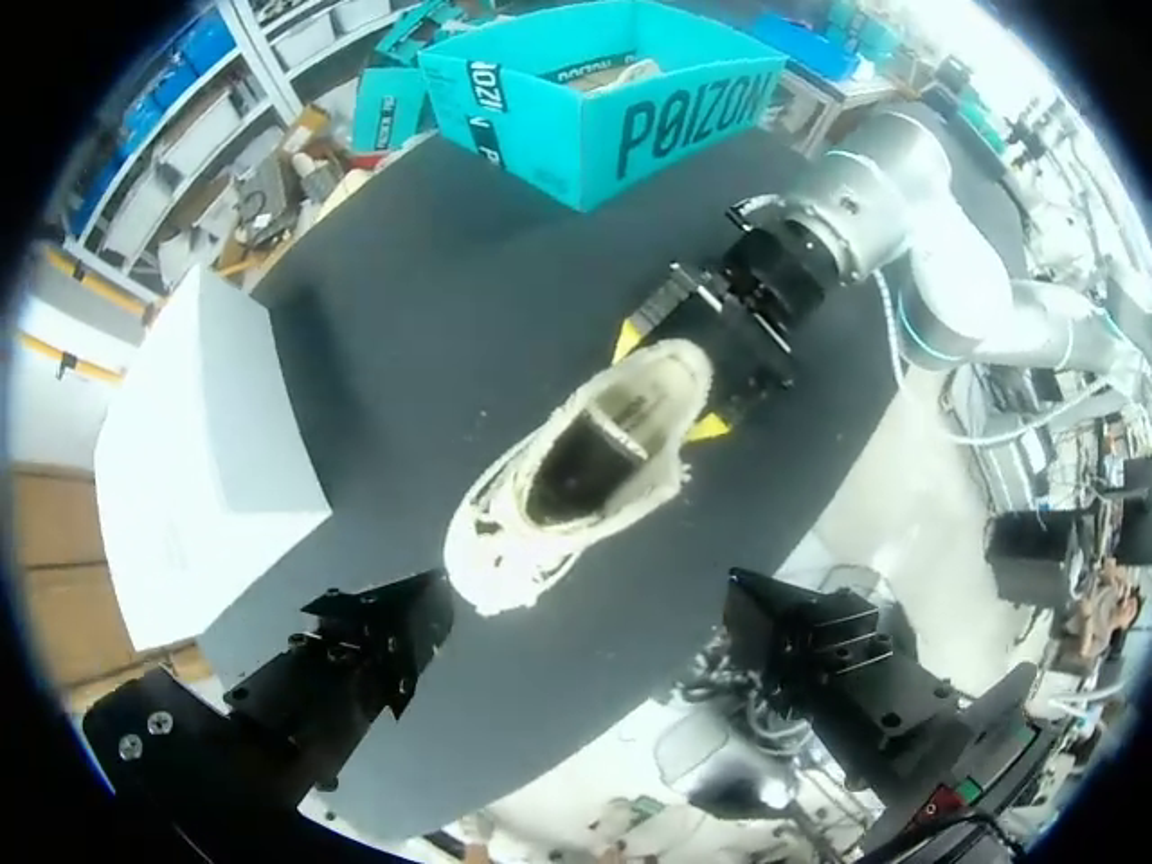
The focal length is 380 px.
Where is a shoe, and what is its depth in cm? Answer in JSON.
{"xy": [602, 463], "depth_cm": 24.9}
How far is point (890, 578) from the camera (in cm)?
101.5
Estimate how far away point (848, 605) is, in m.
0.070
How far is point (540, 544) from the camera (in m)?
0.229
